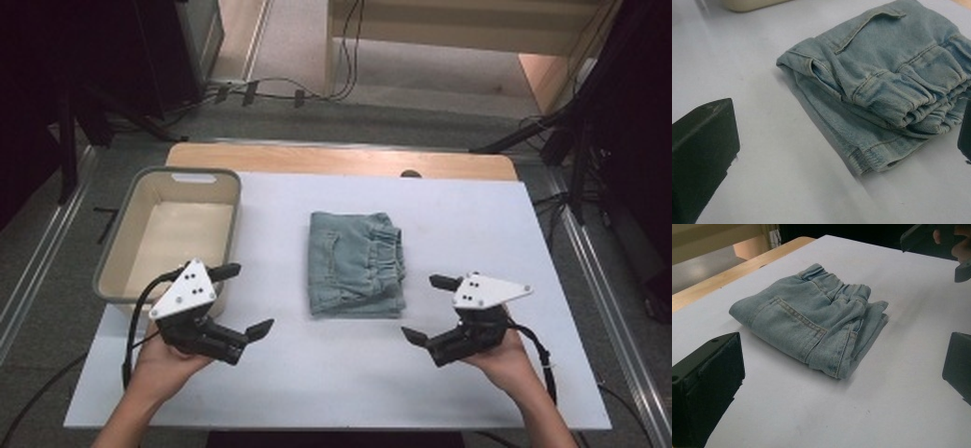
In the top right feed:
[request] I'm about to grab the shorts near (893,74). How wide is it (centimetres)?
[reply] Something like 16.4 cm.
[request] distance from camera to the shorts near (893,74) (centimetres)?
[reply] 19.5 cm.
